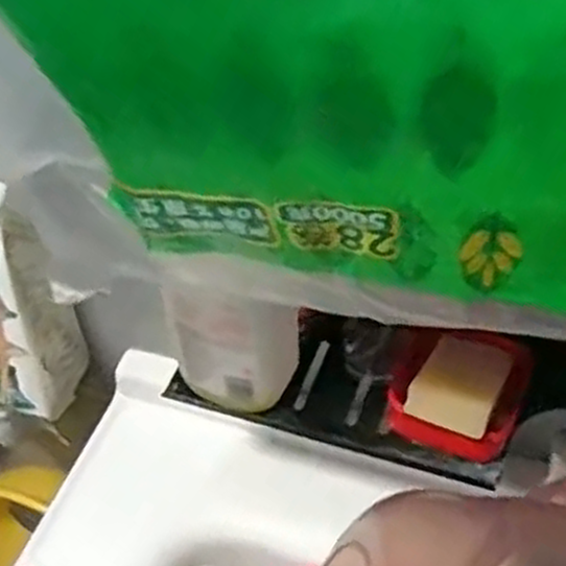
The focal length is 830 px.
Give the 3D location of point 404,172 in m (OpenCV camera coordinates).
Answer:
(0.043, -0.038, 0.300)

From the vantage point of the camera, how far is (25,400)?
2.453ft

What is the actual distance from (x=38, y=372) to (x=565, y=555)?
0.46m

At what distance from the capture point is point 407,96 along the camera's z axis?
0.892 ft

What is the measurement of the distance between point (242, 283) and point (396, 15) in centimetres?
21.6

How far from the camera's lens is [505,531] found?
557mm

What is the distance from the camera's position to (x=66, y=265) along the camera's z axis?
0.45 m

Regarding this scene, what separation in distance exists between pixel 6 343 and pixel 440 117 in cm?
53.9

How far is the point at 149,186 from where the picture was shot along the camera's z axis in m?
0.34

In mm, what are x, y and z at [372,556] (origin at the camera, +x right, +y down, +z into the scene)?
(63, 194, 573)

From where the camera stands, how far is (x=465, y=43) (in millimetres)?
258

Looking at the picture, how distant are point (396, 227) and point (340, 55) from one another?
0.267ft

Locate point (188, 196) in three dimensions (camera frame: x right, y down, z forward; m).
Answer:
(-0.039, -0.034, 0.342)

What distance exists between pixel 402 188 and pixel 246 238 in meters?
0.08

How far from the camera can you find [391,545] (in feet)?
1.88

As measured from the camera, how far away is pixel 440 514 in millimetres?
569

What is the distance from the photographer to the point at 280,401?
1.977 ft

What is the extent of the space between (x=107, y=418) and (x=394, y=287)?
468mm
